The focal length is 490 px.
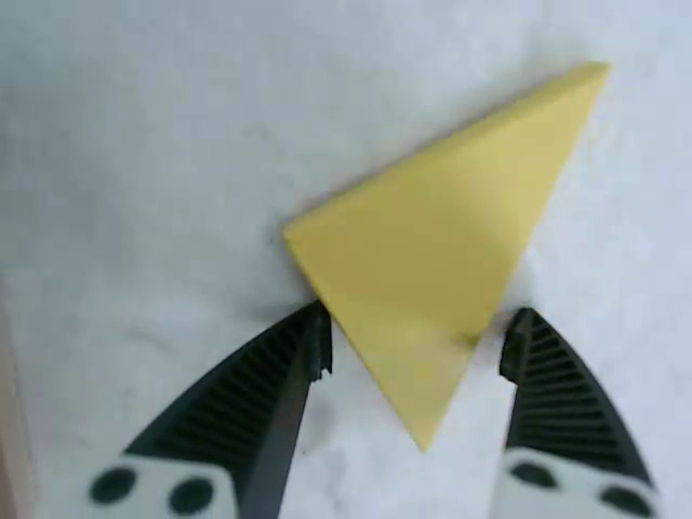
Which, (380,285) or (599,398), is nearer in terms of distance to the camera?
(599,398)

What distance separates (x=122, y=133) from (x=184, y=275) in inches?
1.51

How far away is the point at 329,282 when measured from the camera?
0.427 ft

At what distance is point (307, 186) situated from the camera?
0.401ft

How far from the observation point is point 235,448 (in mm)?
87

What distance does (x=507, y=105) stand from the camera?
11.6 cm

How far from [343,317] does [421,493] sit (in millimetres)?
80

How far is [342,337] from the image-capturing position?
0.143 metres

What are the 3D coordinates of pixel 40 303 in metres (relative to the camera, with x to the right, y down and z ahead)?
(-0.081, 0.014, 0.134)

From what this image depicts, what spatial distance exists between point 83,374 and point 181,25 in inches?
3.97

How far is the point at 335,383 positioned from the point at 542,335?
6.3 cm

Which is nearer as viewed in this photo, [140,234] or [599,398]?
[599,398]

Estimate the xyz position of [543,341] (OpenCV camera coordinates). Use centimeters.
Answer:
(4.7, 2.0, 11.3)

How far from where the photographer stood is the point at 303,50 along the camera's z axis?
0.109 metres

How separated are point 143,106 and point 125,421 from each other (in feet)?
0.312

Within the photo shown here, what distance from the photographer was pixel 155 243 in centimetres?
12.7

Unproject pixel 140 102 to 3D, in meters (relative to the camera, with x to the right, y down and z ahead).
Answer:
(-0.046, -0.034, 0.114)

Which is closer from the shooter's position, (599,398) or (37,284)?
(599,398)

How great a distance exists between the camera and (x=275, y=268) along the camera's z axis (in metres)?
0.131

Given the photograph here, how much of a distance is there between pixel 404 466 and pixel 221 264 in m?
0.094

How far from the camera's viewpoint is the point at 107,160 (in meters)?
0.119
